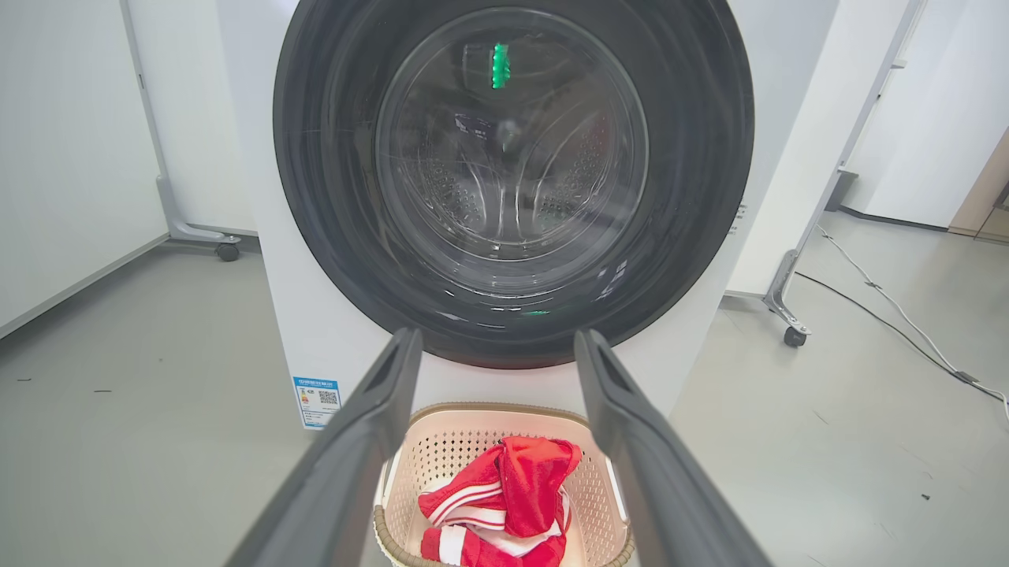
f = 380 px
**width of the perforated drum (cm)? Number only.**
29.5

**Which is further into the scene, the perforated drum or the green glint?**
perforated drum

**What is the Euclidean distance between the perforated drum and the green glint (cm)? Number only.**
11.8

